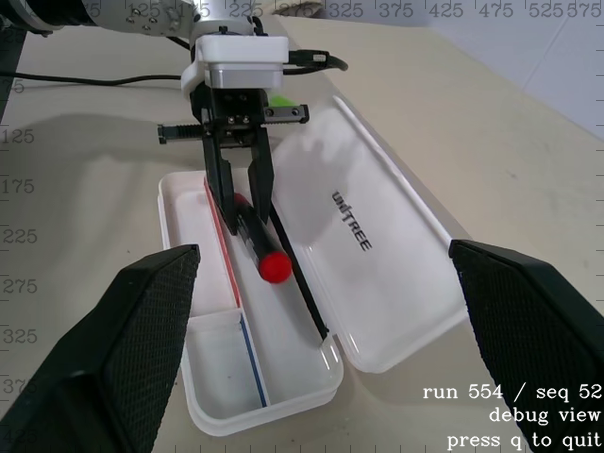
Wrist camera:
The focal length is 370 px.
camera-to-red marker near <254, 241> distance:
23cm.
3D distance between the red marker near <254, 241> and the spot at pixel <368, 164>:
9cm.
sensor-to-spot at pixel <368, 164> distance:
24cm.
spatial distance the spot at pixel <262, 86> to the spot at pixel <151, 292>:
16cm.
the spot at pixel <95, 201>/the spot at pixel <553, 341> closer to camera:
The spot at pixel <553, 341>.
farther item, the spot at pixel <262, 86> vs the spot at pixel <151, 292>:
The spot at pixel <262, 86>.
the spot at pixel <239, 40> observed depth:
18cm.
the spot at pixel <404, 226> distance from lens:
21cm.
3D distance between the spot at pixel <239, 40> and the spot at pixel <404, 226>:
13cm.
